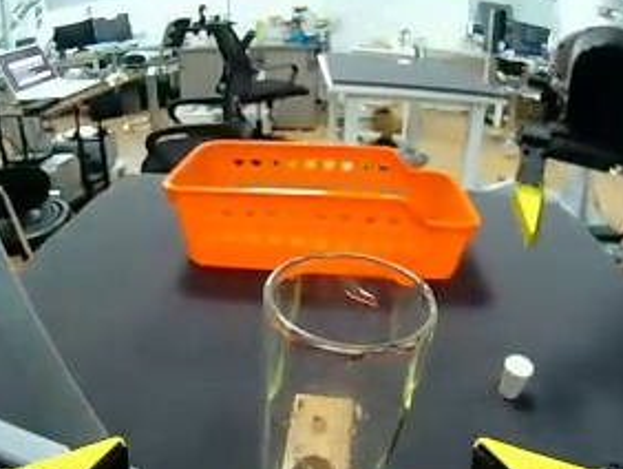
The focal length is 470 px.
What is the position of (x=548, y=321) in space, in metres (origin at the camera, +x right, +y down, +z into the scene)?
(0.221, 0.077, 0.390)

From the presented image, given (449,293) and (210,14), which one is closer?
(449,293)

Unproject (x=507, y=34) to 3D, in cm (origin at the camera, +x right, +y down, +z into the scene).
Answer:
(209.6, -218.3, 442.2)

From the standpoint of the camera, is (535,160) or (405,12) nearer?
(535,160)

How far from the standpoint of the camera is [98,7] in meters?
4.900

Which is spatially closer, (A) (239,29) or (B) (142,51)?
(B) (142,51)

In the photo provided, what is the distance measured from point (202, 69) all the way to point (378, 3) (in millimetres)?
2351

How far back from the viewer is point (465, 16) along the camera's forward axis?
4650mm

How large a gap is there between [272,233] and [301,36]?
3698 mm

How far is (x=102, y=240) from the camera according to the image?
50.4 cm

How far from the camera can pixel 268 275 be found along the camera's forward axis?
1.465 feet

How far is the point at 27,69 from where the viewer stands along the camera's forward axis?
1775mm

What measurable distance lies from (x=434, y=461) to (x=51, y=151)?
284.7 cm

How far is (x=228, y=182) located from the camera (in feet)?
1.790

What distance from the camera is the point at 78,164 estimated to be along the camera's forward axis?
239.9 centimetres

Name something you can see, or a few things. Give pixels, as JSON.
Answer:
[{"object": "clear glass test tube", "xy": [343, 428]}]

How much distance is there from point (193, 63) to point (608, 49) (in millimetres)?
3557

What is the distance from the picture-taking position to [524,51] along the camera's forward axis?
444.7 centimetres
